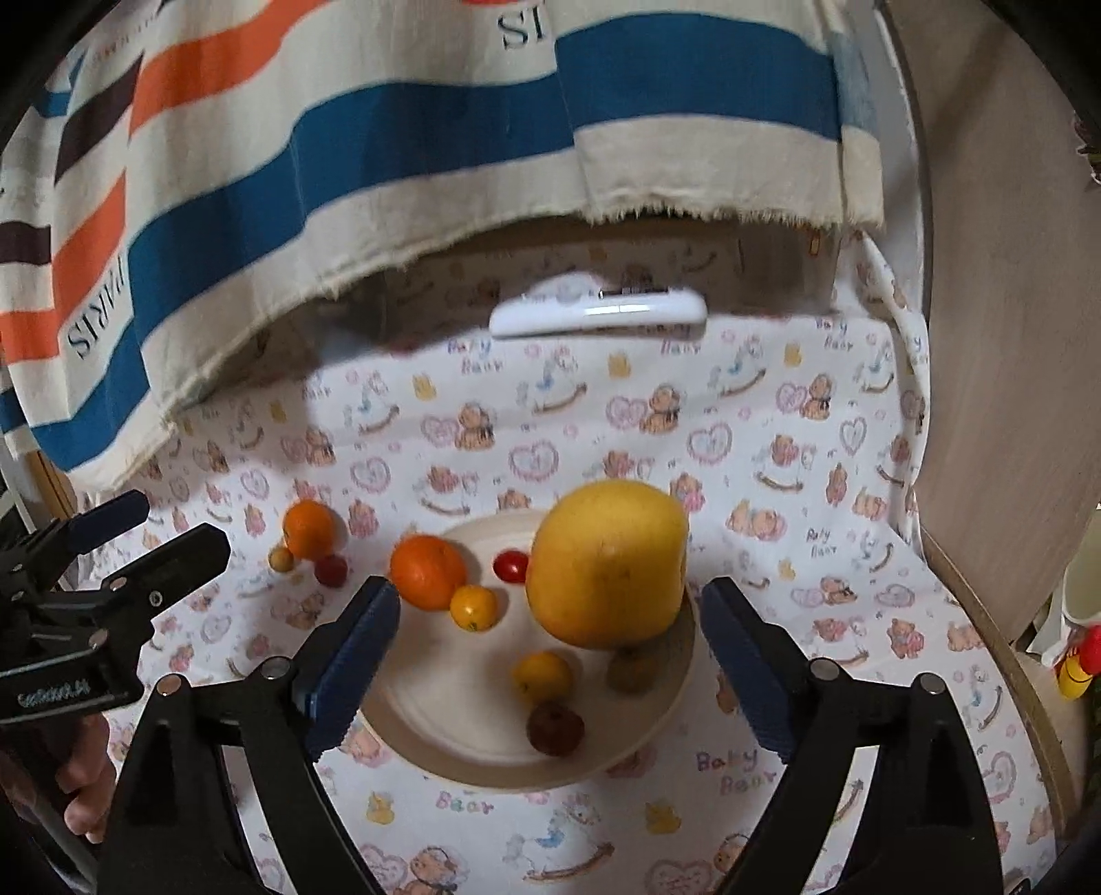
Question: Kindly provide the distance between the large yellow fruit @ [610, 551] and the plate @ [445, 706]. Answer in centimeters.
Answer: Best guess: 12.4 cm.

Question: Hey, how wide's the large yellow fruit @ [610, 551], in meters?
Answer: It's about 0.071 m across.

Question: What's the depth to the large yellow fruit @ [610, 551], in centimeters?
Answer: Depth: 17.6 cm.

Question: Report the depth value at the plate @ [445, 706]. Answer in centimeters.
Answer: It's roughly 19.4 cm from the lens.

